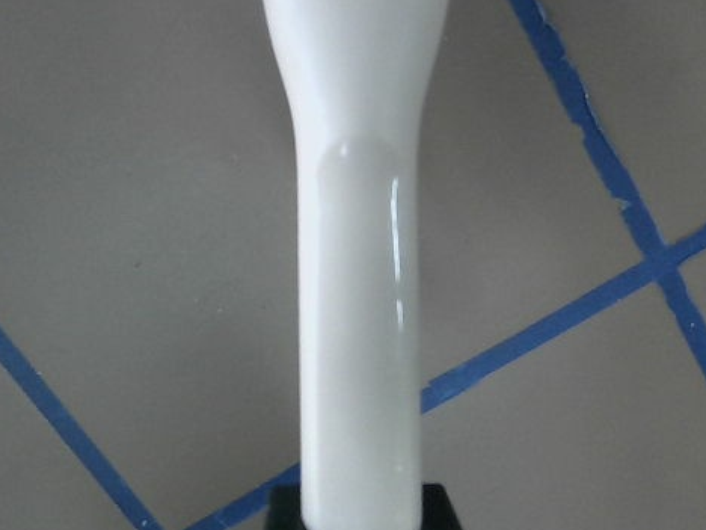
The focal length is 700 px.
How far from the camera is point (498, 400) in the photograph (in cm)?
29.3

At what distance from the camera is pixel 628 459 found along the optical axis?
304 millimetres

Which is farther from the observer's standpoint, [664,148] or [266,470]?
[266,470]

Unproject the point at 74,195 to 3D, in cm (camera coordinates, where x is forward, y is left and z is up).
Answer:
(26.0, 10.6, 2.6)

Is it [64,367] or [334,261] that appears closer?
[334,261]

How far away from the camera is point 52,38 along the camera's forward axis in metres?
0.25

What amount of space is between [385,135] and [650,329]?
19.4 cm

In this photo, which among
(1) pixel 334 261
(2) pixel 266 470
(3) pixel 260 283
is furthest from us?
(2) pixel 266 470

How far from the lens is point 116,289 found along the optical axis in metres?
0.27

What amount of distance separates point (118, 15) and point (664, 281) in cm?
23.1

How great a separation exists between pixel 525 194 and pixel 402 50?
144mm

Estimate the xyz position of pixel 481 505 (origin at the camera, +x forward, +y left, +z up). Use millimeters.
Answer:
(305, -55, -104)

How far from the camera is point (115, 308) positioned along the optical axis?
27.2 cm

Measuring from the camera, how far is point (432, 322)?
283 mm

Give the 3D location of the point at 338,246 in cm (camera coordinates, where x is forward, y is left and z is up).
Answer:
(13.9, 0.3, 0.4)

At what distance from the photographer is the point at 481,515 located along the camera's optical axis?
1.004 feet

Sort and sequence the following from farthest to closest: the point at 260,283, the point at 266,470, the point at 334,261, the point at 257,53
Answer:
1. the point at 266,470
2. the point at 260,283
3. the point at 257,53
4. the point at 334,261

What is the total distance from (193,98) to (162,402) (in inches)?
4.83

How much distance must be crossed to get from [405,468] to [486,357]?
15.4 cm

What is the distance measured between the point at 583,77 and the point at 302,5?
157mm

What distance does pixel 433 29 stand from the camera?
0.15 m

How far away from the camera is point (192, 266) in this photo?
10.64 inches

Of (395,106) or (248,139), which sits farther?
(248,139)
